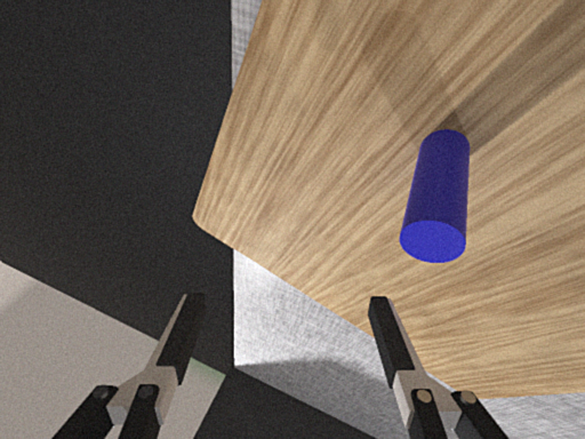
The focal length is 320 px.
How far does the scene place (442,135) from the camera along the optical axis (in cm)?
19.6

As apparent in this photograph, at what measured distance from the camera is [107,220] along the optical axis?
7.451ft

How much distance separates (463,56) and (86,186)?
7.743 feet

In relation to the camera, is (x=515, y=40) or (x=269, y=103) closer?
(x=515, y=40)

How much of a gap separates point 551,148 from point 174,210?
1.849 meters

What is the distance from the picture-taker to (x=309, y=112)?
229 mm

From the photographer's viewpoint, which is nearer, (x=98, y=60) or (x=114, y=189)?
(x=98, y=60)

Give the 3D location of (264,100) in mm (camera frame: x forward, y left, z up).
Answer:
(236, 21, 89)

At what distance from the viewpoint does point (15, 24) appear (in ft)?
4.280

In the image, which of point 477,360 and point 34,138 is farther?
point 34,138

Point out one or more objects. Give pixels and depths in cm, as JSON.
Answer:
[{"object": "cylinder", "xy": [438, 199], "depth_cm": 15.6}]

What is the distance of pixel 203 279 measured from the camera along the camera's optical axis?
234.1 centimetres

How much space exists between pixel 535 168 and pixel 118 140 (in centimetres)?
175.0

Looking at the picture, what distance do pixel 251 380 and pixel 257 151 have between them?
2.317ft

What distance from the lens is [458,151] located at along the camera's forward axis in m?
0.184

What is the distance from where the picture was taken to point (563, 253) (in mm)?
228

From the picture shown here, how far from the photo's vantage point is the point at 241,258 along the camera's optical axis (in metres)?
0.416

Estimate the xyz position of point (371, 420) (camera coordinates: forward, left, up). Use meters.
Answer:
(0.675, -0.169, -0.427)
